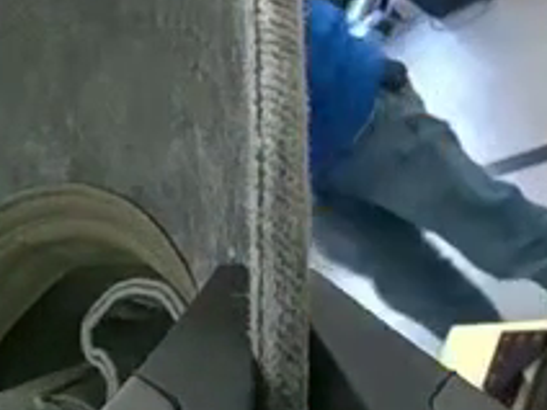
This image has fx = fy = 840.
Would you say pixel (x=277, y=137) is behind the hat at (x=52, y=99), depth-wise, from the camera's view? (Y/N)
N.
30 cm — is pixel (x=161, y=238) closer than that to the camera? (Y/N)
Y.
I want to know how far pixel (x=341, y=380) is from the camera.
Roughly 7.8 cm from the viewpoint.
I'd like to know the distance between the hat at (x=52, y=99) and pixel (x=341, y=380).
Straight line: 11.8 cm.
